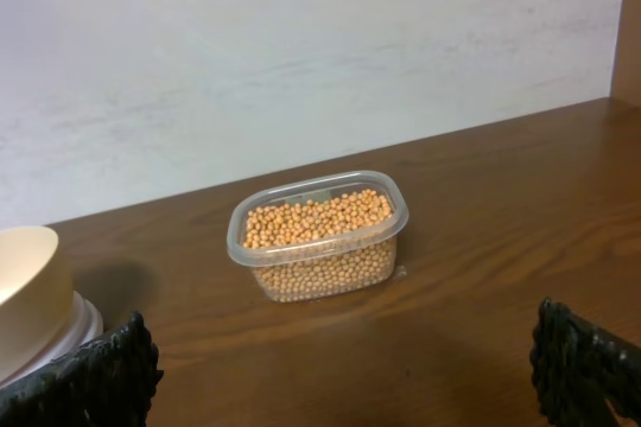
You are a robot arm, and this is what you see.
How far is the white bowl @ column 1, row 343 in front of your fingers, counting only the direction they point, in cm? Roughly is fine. Around 13 cm.
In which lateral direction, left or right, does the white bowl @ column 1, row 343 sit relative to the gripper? Left.
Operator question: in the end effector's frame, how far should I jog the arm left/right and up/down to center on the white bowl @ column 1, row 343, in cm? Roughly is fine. 23 cm to the left, 12 cm down.
